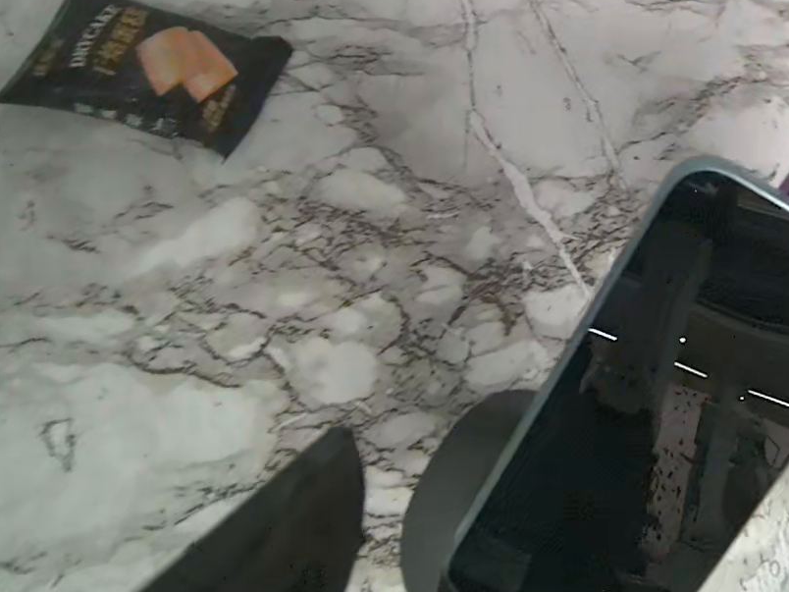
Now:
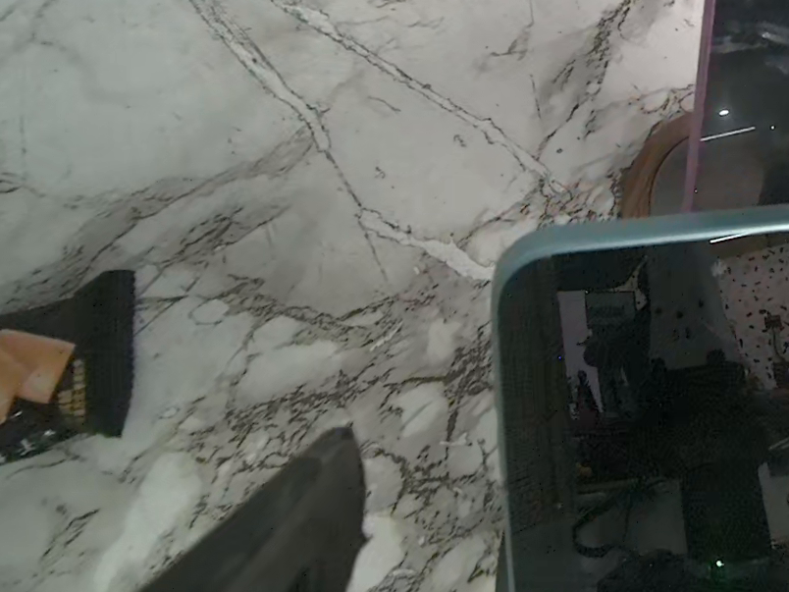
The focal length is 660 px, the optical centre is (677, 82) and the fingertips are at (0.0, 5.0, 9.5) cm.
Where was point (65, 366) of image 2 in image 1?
[223, 84]
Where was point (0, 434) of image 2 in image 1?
[150, 104]
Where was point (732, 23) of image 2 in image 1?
out of view
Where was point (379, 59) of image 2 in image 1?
[539, 9]
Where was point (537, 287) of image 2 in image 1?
[677, 204]
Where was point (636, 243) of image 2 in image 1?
[770, 201]
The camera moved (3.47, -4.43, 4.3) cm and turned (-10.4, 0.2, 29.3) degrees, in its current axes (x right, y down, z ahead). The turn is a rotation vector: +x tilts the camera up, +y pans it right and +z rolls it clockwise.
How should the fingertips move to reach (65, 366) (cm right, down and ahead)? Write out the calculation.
Match in image 1: (223, 84)
Lens distortion: small
With the camera's turn undone = (223, 84) rotated by (10.4, -0.2, -29.3) degrees = (255, 190)
Disparity in x = 255 - 65 = 190 px
Pixels from centre = 255 - 677 = -422 px
Depth = (focal length * move right - pixels from centre * move ahead) / disparity = (660 * 3.47 - (-422) * 4.3) / 190 = (2290.2 - (-1814.6)) / 190 = 4104.8 / 190 = 21.6 cm
Right of the camera ≈ -20.2 cm
Down from the camera ≈ 8.7 cm
Offset = (right, down, depth) - fingertips = (-20.2, 8.7, 21.6) - (0.0, 5.0, 9.5) = (-20.2, 3.7, 12.1) cm
Between the fingers? no
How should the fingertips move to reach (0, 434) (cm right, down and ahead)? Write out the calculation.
Match in image 1: (150, 104)
Lens distortion: small
With the camera's turn undone = (150, 104) rotated by (10.4, -0.2, -29.3) degrees = (207, 240)
Disparity in x = 207 - 0 = 207 px
Pixels from centre = 207 - 677 = -470 px
Depth = (focal length * move right - pixels from centre * move ahead) / disparity = (660 * 3.47 - (-470) * 4.3) / 207 = (2290.2 - (-2021)) / 207 = 4311.2 / 207 = 20.8 cm
Right of the camera ≈ -21.5 cm
Down from the camera ≈ 10.4 cm
Offset = (right, down, depth) - fingertips = (-21.5, 10.4, 20.8) - (0.0, 5.0, 9.5) = (-21.5, 5.4, 11.3) cm
Between the fingers? no
